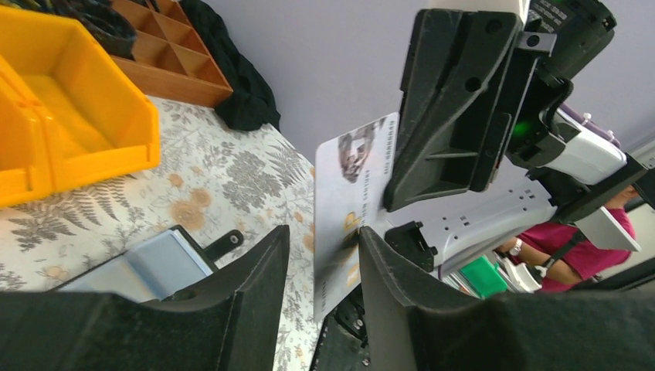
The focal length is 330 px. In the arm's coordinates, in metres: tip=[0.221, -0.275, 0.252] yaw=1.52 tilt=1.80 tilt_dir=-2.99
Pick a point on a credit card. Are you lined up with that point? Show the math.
Credit card: at (354, 193)
Where the gripper would land if lowered vertically: (324, 230)
Offset right in the picture ≈ -0.006 m, ignoring height (the point only appears right of the landing spot because of the viewpoint)
Offset up in the picture ≈ -0.003 m
Picture right, in the arm's axes = (cos(yaw), sin(yaw)) = (cos(1.52), sin(1.52)) = (0.051, 0.999)
Picture up, in the arm's axes = (-sin(yaw), cos(yaw)) = (-0.999, 0.051)
Move = offset right · picture right + offset up · picture up = -0.006 · (0.051, 0.999) + (-0.003) · (-0.999, 0.051) = (0.003, -0.006) m
New position = tip + move = (0.221, -0.275) + (0.003, -0.006) = (0.224, -0.281) m
Distance to move = √(0.003² + (-0.006)²) = 0.007 m
Lined up (within 0.02 m)? 0.007 < 0.02, so yes
